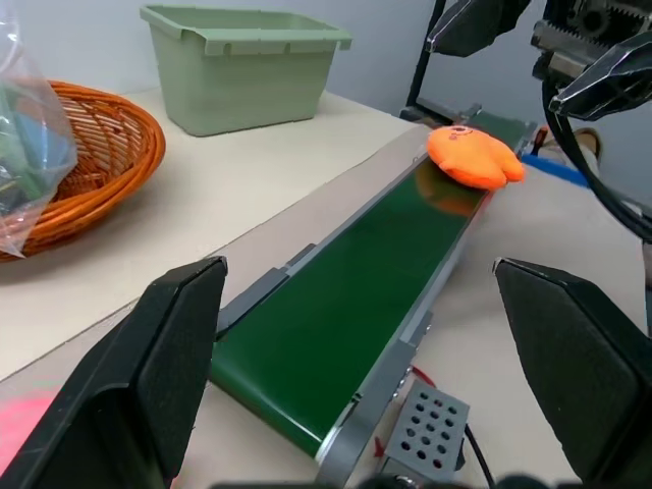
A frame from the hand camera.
Query: please estimate depth for the spot at pixel (205, 291)
Use a full sentence.
Result: The spot at pixel (205, 291) appears at a camera distance of 0.086 meters.
Query: Please determine how far apart the orange toy at (475, 155) and the spot at pixel (506, 174) are. Use a full sentence. If it isn't there, say skip.
Result: The segment joining the orange toy at (475, 155) and the spot at pixel (506, 174) has a length of 0.039 meters.
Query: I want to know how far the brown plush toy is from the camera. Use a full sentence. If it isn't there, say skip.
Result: skip
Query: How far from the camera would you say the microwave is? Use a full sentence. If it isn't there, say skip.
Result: skip
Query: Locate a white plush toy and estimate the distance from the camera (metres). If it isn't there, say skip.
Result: skip
